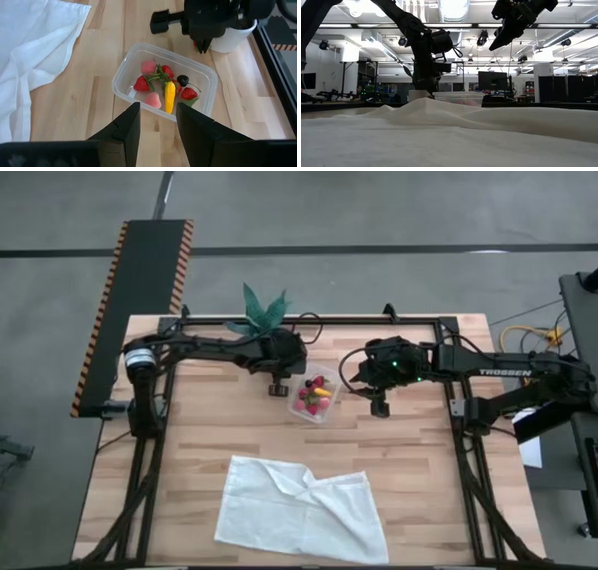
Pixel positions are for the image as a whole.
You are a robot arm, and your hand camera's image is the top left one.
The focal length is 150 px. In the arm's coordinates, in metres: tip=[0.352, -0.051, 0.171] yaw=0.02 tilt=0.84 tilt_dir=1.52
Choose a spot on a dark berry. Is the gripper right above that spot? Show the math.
Dark berry: pixel (182, 80)
Going straight down, the gripper lands at: (145, 139)
Error right in the picture: about 0.073 m
Error up in the picture: about 0.113 m
Picture right, in the arm's axes = (cos(yaw), sin(yaw)) = (cos(0.02), sin(0.02)) = (1.000, 0.020)
Picture up, in the arm's axes = (-sin(yaw), cos(yaw)) = (-0.020, 1.000)
Move = error right * picture right + error up * picture up = 0.073 * (1.000, 0.020) + 0.113 * (-0.020, 1.000) = (0.071, 0.114) m
New position = tip + move = (0.352, -0.051) + (0.071, 0.114) = (0.423, 0.063) m
Distance to move = sqrt(0.071^2 + 0.114^2) = 0.134 m
Lined up (within 0.02 m)? 0.134 >= 0.02, so no
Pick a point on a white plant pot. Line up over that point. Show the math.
White plant pot: pixel (232, 41)
Going straight down, the gripper lands at: (145, 139)
Error right in the picture: about 0.198 m
Error up in the picture: about 0.213 m
Picture right, in the arm's axes = (cos(yaw), sin(yaw)) = (cos(0.02), sin(0.02)) = (1.000, 0.020)
Picture up, in the arm's axes = (-sin(yaw), cos(yaw)) = (-0.020, 1.000)
Move = error right * picture right + error up * picture up = 0.198 * (1.000, 0.020) + 0.213 * (-0.020, 1.000) = (0.194, 0.217) m
New position = tip + move = (0.352, -0.051) + (0.194, 0.217) = (0.546, 0.166) m
Distance to move = sqrt(0.194^2 + 0.217^2) = 0.291 m
Lined up before moving (within 0.02 m)? 0.291 >= 0.02, so no
